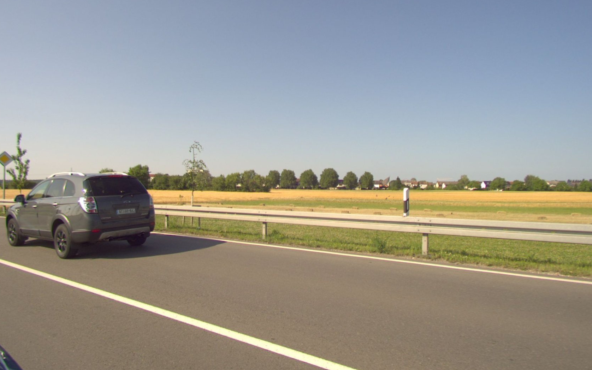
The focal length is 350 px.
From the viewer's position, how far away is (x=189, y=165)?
1417cm

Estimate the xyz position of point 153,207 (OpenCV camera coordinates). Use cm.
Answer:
(-266, 40, 647)

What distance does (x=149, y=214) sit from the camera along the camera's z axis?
6.42m

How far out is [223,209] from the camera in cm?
984

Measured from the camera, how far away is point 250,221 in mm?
9300

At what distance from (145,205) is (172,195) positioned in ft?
2.43

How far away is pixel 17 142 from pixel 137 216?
21.7 m

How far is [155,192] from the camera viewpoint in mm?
6739

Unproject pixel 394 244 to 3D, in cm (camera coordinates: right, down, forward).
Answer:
(634, 377, 2333)

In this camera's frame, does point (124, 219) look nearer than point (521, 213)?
Yes

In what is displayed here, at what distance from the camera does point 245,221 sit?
30.8 ft

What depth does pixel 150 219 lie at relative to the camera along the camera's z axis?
251 inches

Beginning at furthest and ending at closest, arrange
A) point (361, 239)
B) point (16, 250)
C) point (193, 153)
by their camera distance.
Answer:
point (361, 239), point (193, 153), point (16, 250)

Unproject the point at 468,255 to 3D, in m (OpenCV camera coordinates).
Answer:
(9.49, 3.77, 20.06)

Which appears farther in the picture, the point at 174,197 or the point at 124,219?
the point at 174,197

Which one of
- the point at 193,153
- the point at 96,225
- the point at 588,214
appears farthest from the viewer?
the point at 588,214

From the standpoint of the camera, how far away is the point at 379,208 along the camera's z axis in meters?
65.1

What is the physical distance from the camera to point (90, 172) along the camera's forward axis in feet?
22.9

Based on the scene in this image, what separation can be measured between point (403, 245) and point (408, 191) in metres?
16.9

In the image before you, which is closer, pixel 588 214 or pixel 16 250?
pixel 16 250

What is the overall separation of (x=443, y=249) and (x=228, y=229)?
1539cm

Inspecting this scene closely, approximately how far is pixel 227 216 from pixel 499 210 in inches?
2303

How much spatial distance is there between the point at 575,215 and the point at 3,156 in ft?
198
